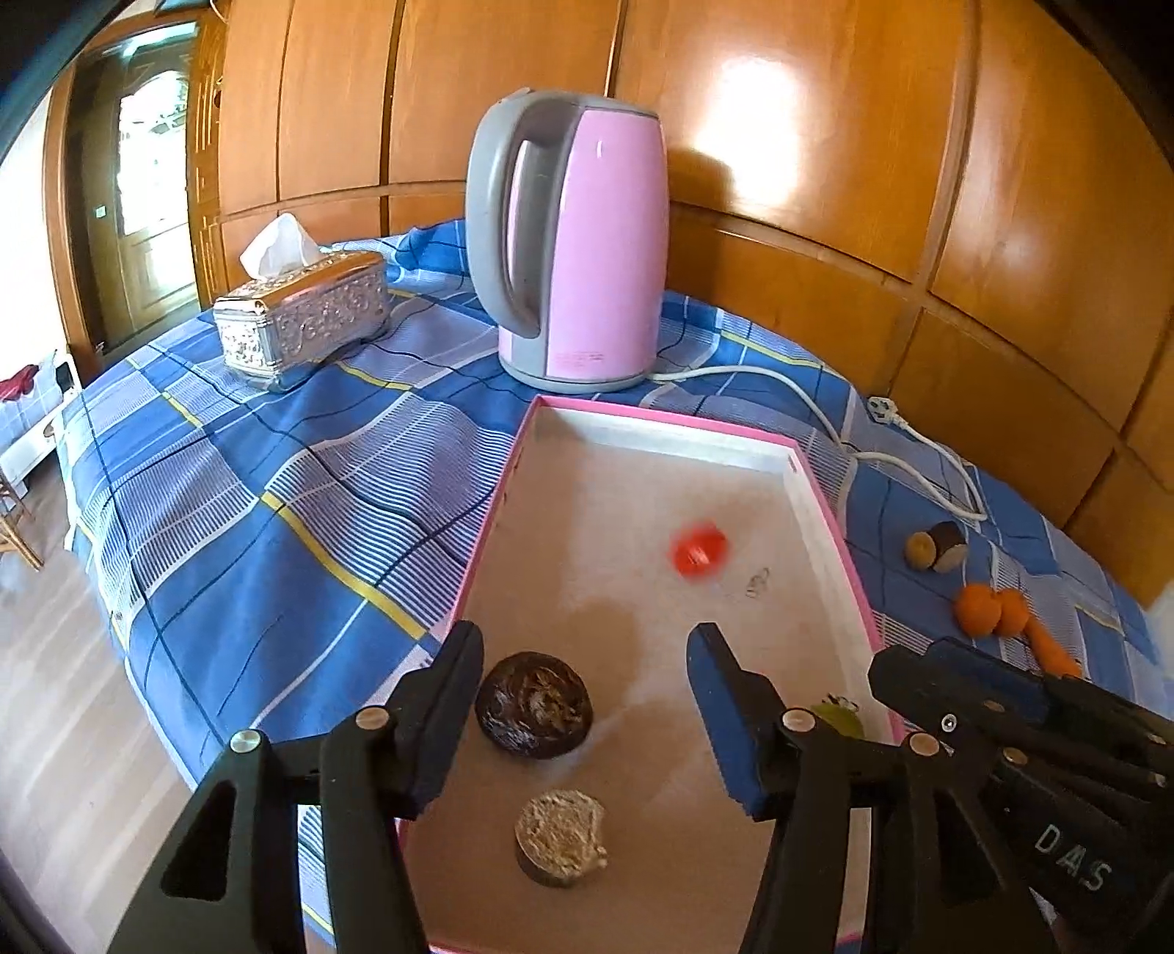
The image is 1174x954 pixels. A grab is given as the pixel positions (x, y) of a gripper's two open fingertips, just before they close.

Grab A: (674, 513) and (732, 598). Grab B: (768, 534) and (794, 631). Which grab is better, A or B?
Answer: A

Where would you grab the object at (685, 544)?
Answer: [[695, 525], [717, 586]]

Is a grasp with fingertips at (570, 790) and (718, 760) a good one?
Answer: No

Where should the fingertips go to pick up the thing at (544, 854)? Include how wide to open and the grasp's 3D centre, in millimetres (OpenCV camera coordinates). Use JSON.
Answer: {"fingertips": [[497, 798], [619, 886]], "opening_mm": 53, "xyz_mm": [-9, 113, 123]}

